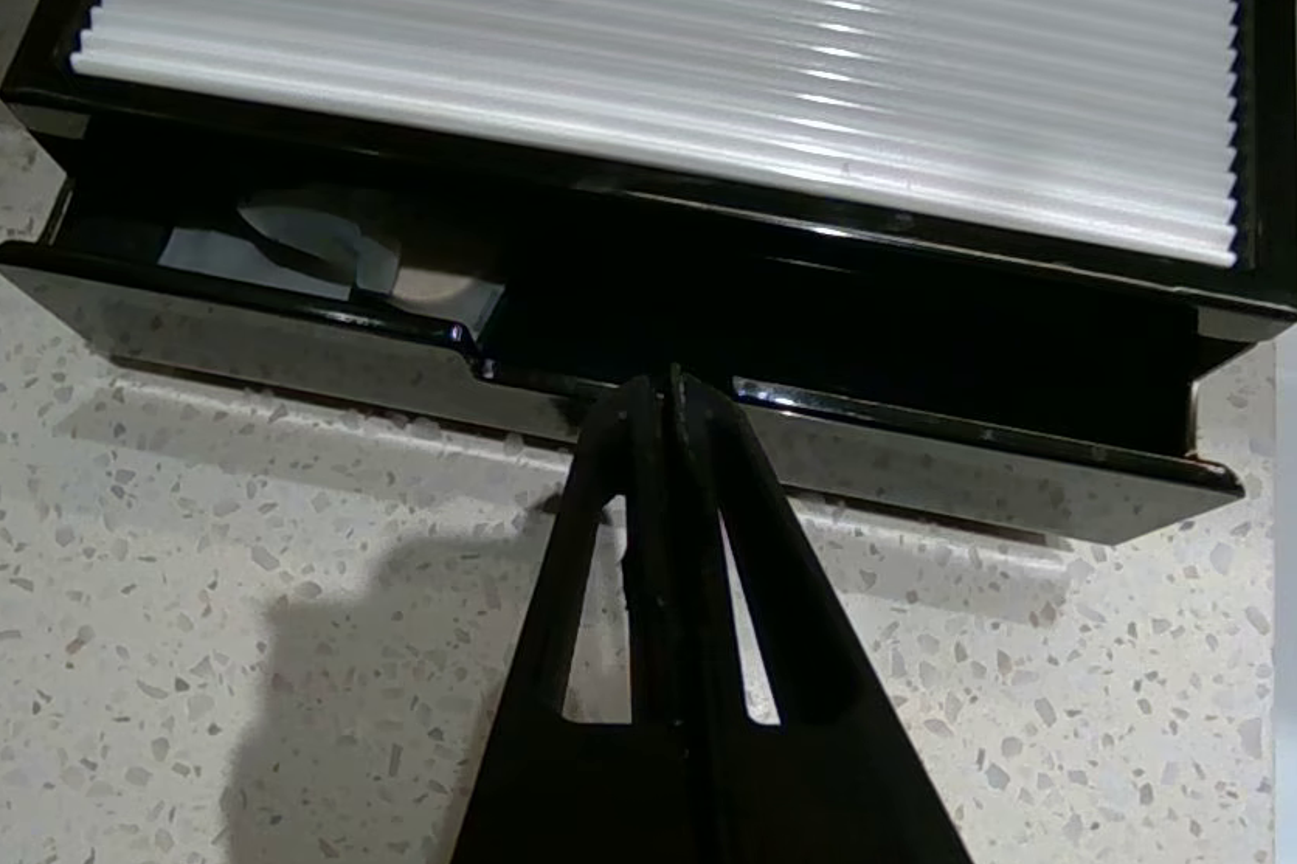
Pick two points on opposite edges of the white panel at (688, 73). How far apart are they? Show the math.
Actual size ≈ 19.6 cm
Opposite edges: (75, 68), (1230, 78)
Size in pixels = √((1230 − 75)² + (78 − 68)²) = 1155 px
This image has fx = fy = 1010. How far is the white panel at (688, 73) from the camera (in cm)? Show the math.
Depth = focal length × actual size / size in pixels = 1010 × 19.6 / 1155 = 17.1 cm
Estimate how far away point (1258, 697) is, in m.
0.206
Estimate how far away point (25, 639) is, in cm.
20.7
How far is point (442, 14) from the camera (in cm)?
17.2
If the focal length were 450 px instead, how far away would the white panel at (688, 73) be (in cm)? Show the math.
Depth = focal length × actual size / size in pixels = 450 × 19.6 / 1155 = 7.6 cm
